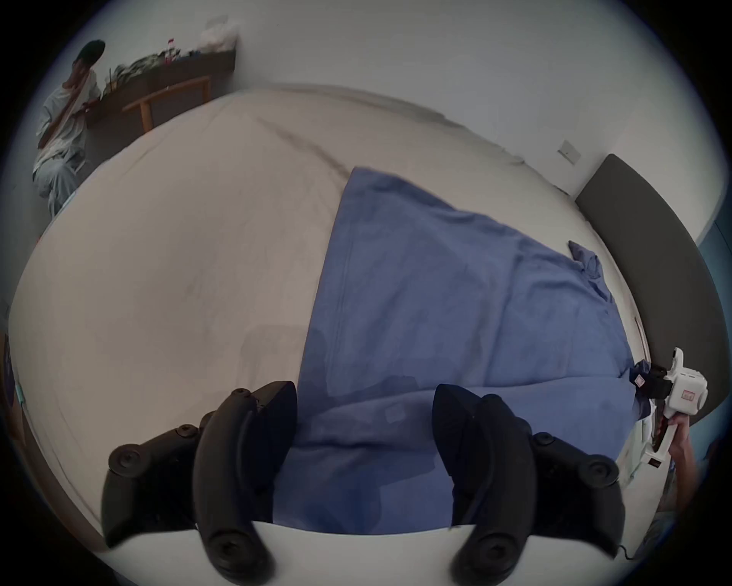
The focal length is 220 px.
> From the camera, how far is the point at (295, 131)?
Around 30.7cm
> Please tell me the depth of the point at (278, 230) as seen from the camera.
Around 17.4cm
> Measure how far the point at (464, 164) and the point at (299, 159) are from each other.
Around 36.8cm
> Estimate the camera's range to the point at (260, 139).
Around 27.0cm
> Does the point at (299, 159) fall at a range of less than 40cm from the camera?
Yes
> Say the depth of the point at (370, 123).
Around 41.8cm
